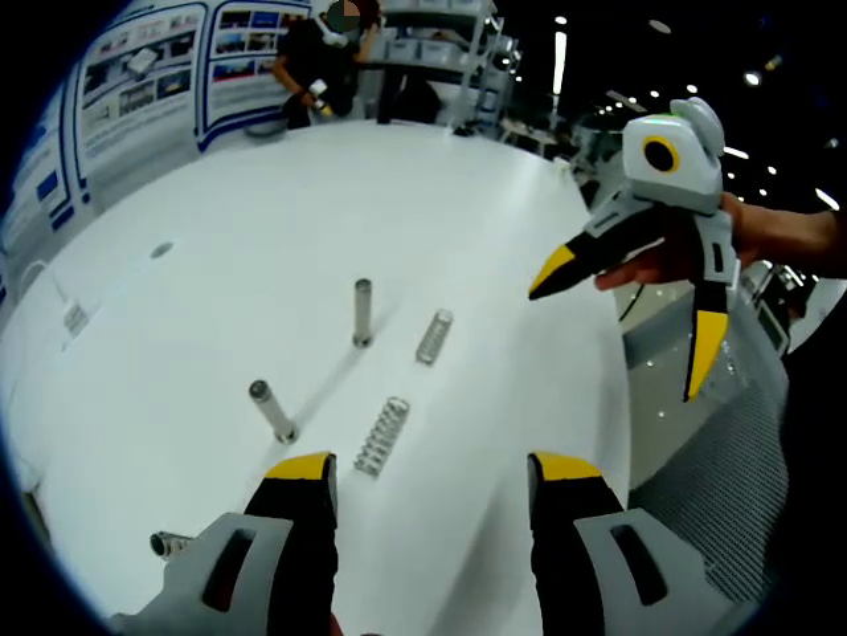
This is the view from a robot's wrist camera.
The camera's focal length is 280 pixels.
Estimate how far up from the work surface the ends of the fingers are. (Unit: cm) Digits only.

5

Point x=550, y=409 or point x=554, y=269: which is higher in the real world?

point x=554, y=269

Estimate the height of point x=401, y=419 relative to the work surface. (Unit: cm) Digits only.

0

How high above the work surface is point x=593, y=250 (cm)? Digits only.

11

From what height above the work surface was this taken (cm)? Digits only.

17

